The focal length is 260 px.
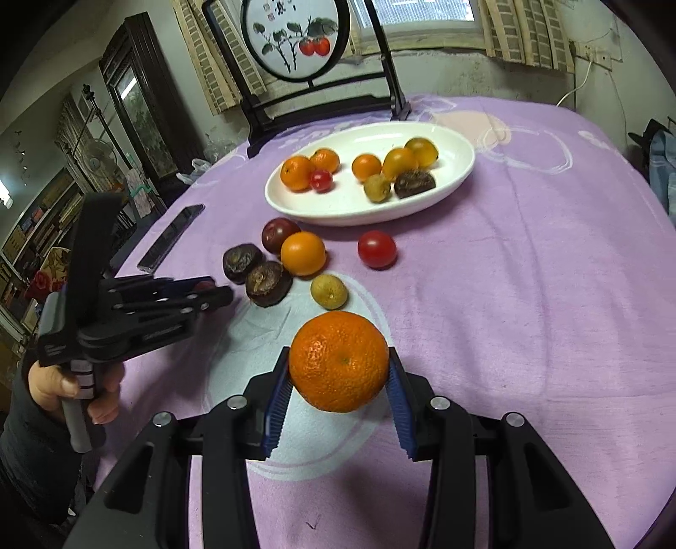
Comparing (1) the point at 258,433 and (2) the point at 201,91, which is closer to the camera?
(1) the point at 258,433

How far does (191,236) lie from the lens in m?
0.363

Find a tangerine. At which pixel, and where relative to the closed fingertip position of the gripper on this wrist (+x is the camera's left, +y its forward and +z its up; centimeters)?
[339, 361], offset (0.1, -3.3, 0.9)

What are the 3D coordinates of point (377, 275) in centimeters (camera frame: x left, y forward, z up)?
(-3.1, 20.8, 1.0)

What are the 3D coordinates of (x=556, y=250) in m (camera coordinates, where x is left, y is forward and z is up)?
(-0.184, 0.163, 0.032)

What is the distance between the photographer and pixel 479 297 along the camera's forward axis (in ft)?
0.549

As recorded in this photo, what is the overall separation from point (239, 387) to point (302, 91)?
1.813 feet

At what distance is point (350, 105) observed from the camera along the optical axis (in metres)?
0.440

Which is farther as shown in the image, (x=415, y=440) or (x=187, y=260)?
(x=187, y=260)

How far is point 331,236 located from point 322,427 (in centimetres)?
17.5

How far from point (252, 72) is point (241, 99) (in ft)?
2.294

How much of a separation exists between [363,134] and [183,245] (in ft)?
1.097

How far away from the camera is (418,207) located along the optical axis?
21.0 centimetres

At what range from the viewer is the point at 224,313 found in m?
0.233

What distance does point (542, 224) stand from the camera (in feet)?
0.600

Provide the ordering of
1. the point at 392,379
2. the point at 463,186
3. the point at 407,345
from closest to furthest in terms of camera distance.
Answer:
the point at 392,379 < the point at 407,345 < the point at 463,186

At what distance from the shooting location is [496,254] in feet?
0.603

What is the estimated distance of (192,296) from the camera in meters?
0.183
